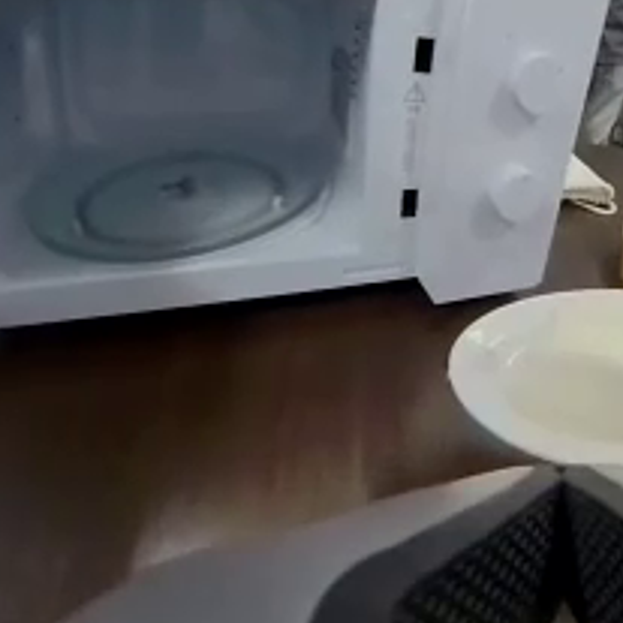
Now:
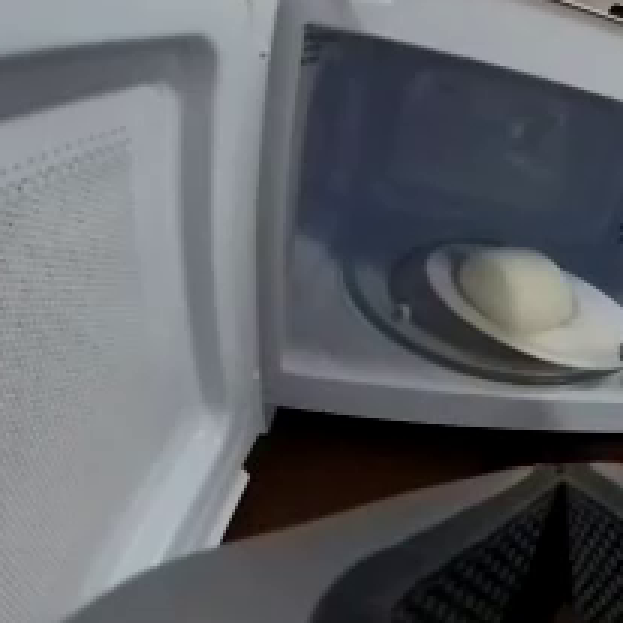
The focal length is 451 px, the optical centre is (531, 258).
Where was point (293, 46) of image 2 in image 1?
out of view
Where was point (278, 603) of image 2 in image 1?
on the gripper
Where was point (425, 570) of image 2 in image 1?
on the gripper
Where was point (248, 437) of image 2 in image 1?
out of view
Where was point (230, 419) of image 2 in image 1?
out of view
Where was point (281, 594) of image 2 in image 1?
on the gripper
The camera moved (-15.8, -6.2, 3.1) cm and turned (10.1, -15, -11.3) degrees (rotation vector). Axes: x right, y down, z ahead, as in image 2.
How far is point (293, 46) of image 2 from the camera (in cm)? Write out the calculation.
Same point in image 1: out of view, so can't triangulate
Depth ≈ 15.1 cm
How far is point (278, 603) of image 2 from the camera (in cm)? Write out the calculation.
Same point in image 1: it moves with the camera, so can't triangulate
Depth ≈ 5.2 cm
